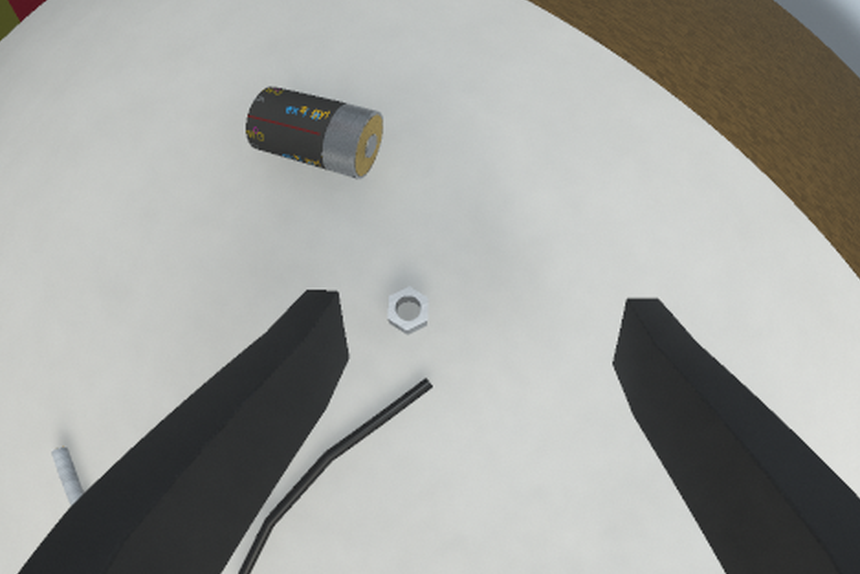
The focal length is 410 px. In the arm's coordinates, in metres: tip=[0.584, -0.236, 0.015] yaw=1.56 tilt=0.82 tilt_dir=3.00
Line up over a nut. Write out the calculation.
Nut: at (402, 299)
Going straight down, the gripper lands at: (462, 363)
Offset right in the picture ~ -0.026 m
Offset up in the picture ~ 0.024 m
Picture right, in the arm's axes = (cos(yaw), sin(yaw)) = (cos(1.56), sin(1.56)) = (0.011, 1.000)
Picture up, in the arm's axes = (-sin(yaw), cos(yaw)) = (-1.000, 0.011)
Move = offset right * picture right + offset up * picture up = -0.026 * (0.011, 1.000) + 0.024 * (-1.000, 0.011) = (-0.024, -0.026) m
Target = tip + move = (0.584, -0.236) + (-0.024, -0.026) = (0.560, -0.262) m
Distance to move = sqrt((-0.024)**2 + (-0.026)**2) = 0.035 m
Lined up to begin with (within 0.02 m)? 0.035 >= 0.02, so no
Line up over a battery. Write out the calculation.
Battery: at (316, 131)
Going straight down, the gripper lands at: (462, 363)
Offset right in the picture ~ -0.071 m
Offset up in the picture ~ 0.089 m
Picture right, in the arm's axes = (cos(yaw), sin(yaw)) = (cos(1.56), sin(1.56)) = (0.011, 1.000)
Picture up, in the arm's axes = (-sin(yaw), cos(yaw)) = (-1.000, 0.011)
Move = offset right * picture right + offset up * picture up = -0.071 * (0.011, 1.000) + 0.089 * (-1.000, 0.011) = (-0.090, -0.070) m
Target = tip + move = (0.584, -0.236) + (-0.090, -0.070) = (0.494, -0.306) m
Distance to move = sqrt((-0.090)**2 + (-0.070)**2) = 0.114 m
Lined up to begin with (within 0.02 m)? 0.114 >= 0.02, so no
